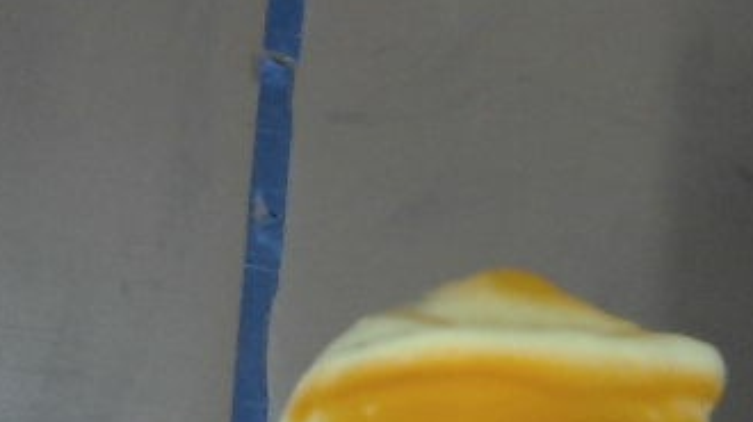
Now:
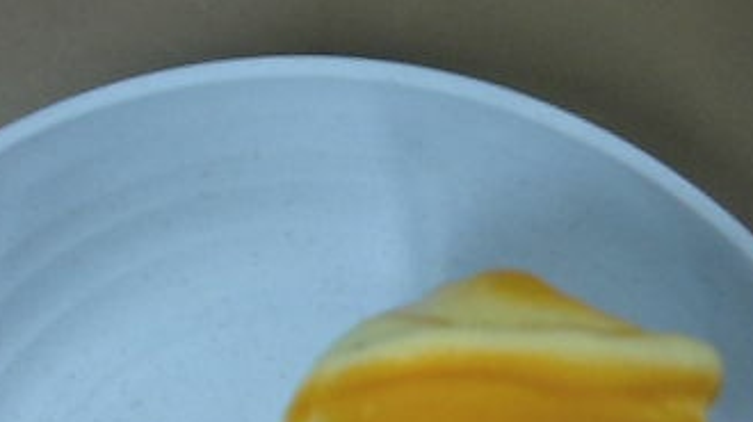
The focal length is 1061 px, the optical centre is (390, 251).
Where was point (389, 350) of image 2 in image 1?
moved
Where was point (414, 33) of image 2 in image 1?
out of view
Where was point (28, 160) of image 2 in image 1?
out of view
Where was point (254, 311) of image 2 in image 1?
out of view
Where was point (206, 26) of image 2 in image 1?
out of view
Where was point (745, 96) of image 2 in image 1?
out of view
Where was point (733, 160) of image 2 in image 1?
out of view
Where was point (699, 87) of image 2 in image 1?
out of view
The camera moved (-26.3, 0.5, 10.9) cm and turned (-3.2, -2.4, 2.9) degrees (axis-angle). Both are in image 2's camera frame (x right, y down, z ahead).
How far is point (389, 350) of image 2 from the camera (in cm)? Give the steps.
In image 1: it moved, so can't triangulate
Depth by eye ≈ 12.4 cm
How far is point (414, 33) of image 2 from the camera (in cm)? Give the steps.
In image 1: out of view, so can't triangulate
Depth by eye ≈ 18.5 cm
